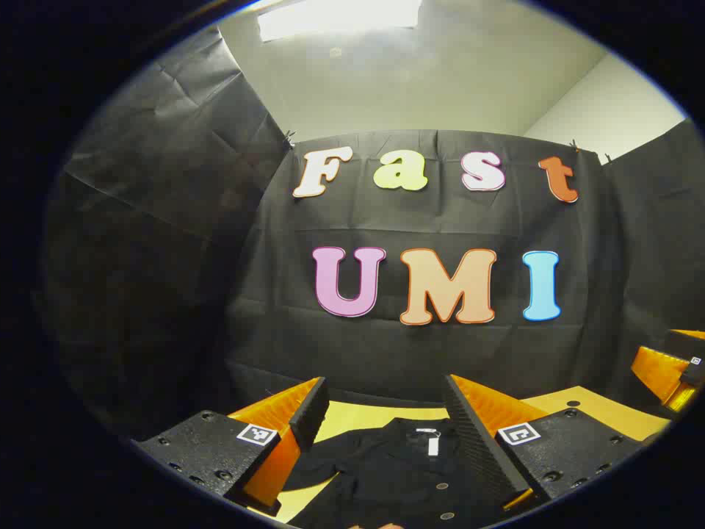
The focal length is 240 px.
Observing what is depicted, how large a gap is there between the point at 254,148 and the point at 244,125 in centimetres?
15.4

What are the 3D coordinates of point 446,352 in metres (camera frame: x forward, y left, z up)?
(0.692, -0.309, -0.342)

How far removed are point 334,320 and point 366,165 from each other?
0.769 metres

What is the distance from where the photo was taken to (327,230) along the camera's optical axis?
951 mm

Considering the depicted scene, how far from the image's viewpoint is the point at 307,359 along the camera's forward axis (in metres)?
0.850

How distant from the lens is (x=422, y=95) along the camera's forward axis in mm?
1441

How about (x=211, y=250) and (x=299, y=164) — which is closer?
(x=211, y=250)

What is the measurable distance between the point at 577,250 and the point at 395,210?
75.1 centimetres

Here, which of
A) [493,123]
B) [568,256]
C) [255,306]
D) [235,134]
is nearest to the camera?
[568,256]

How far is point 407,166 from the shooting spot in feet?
2.929

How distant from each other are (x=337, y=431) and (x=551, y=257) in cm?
93.7

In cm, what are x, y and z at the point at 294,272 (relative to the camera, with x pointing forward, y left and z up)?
(95.6, 24.6, -3.6)

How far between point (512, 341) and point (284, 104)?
2.669 metres

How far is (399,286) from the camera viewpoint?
0.791m

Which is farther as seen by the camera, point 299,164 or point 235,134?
point 299,164

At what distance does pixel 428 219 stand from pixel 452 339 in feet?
1.632

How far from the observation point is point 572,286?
54.8cm

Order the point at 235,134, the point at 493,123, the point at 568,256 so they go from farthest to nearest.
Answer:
the point at 493,123, the point at 235,134, the point at 568,256

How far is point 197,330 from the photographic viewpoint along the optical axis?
2.270 ft

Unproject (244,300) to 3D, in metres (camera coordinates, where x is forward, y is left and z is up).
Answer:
(0.947, 0.483, -0.178)

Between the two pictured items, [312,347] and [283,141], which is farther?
[283,141]

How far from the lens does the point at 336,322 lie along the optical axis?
2.774 ft

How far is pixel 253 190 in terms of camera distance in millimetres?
972
